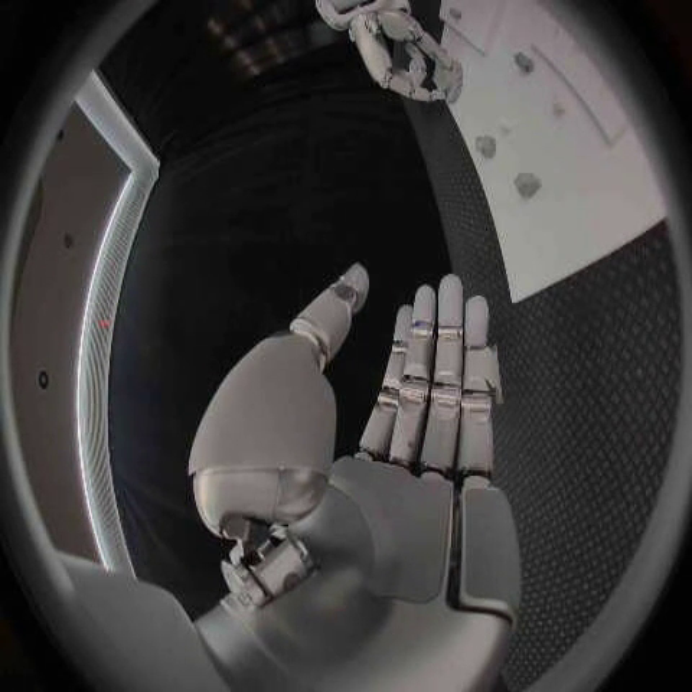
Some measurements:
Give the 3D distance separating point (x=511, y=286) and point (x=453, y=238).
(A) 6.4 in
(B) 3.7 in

A

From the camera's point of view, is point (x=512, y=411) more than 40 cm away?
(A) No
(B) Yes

A

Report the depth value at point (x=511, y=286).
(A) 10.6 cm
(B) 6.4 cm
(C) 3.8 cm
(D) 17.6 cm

D

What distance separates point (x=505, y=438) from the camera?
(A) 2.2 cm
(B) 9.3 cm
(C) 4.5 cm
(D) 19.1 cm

D

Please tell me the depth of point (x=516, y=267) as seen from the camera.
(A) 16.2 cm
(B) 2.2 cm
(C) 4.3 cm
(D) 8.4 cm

A

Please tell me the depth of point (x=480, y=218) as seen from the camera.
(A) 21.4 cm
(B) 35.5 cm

A

